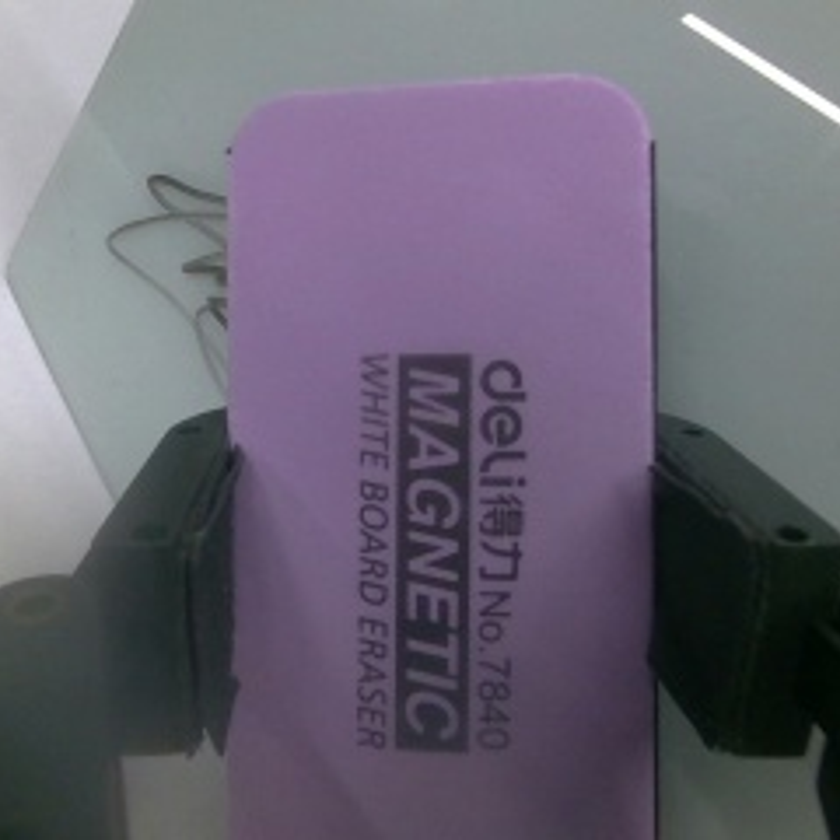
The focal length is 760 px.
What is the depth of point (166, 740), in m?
0.07
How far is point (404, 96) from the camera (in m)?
0.08
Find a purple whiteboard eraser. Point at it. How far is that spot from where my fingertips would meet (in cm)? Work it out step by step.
Where the fingertips would meet: pixel (423, 463), depth ≈ 11.2 cm
Purple whiteboard eraser: pixel (442, 201), depth ≈ 8.2 cm
Ahead = object depth - fingertip depth = 8.2 - 11.2 = -3.0 cm
Right of the fingertips ≈ 0.0 cm
Down from the fingertips ≈ -3.0 cm
Distance = sqrt(ahead^2 + right^2 + down^2) = sqrt((-3.0)^2 + 0.0^2 + (-3.0)^2) = 4.2 cm
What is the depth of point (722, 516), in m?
0.07
